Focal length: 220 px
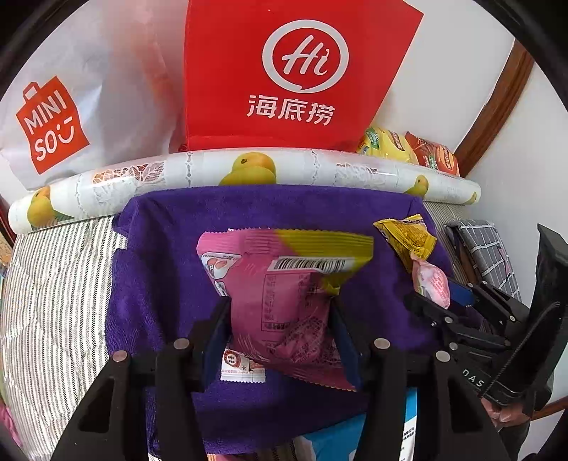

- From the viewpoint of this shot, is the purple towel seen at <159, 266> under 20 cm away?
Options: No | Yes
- Yes
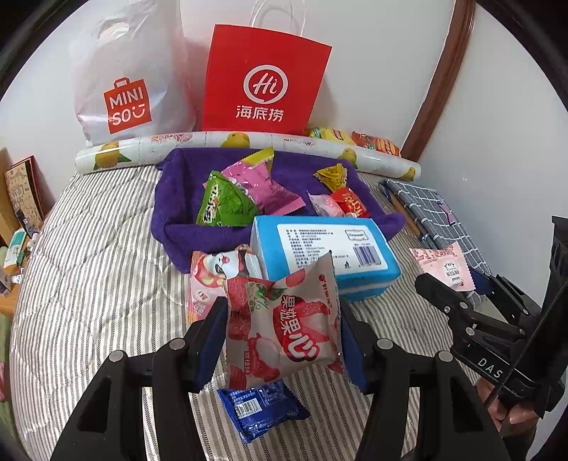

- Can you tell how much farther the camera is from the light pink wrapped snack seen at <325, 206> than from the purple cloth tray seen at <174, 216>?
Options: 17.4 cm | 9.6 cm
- 9.6 cm
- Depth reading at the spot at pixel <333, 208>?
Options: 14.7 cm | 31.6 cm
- 31.6 cm
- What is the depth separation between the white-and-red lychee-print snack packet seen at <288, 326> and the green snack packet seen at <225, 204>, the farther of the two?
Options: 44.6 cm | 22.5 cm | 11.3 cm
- 11.3 cm
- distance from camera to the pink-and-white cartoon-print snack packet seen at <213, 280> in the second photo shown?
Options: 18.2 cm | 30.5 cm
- 18.2 cm
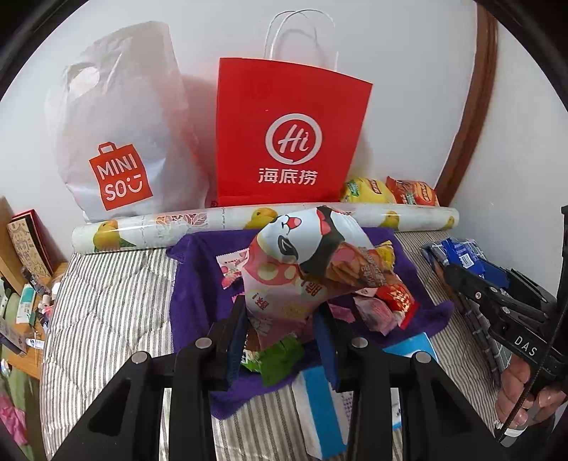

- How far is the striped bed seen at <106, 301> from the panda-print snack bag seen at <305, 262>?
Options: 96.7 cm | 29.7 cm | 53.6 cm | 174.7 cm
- 29.7 cm
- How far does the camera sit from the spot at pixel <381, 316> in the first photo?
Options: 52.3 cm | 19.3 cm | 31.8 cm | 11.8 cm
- 19.3 cm
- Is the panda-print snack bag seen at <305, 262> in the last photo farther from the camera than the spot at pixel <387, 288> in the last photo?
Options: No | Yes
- No
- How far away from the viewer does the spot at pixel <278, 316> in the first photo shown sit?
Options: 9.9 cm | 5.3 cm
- 9.9 cm
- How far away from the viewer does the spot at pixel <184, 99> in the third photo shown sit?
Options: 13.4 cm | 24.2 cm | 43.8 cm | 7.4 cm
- 24.2 cm
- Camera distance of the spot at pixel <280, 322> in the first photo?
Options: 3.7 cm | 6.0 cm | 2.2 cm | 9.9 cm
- 9.9 cm
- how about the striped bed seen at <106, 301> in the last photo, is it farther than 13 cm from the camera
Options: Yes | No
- Yes
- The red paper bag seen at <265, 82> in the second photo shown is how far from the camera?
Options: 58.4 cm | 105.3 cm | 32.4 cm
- 32.4 cm
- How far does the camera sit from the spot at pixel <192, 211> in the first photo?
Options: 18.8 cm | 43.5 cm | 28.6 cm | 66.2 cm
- 18.8 cm
